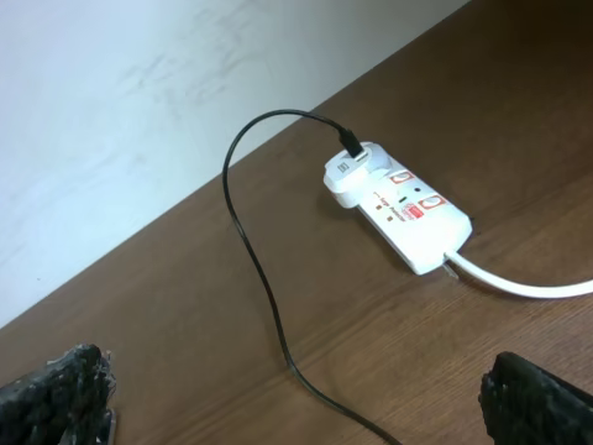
(1) Question for the scene: gripper goes 7 inches ahead in its facing direction — is the white adapter at pixel (x=418, y=220) still beyond it? Return a boolean.
Solution: true
(2) Checking alignment with the white adapter at pixel (x=418, y=220): does the arm go left or right?
Solution: right
